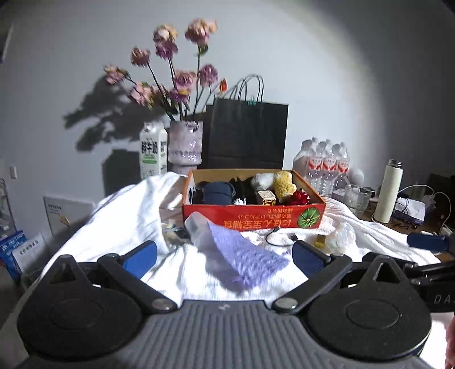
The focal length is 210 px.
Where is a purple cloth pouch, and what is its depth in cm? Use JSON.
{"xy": [244, 257], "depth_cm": 32.8}
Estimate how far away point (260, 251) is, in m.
0.35
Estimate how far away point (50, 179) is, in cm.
89.0
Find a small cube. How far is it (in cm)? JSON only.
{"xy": [266, 197], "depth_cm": 54.6}
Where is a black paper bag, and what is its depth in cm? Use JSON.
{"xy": [247, 136], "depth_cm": 68.4}
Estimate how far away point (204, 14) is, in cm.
62.9
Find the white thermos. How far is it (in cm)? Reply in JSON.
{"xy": [388, 194], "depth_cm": 54.1}
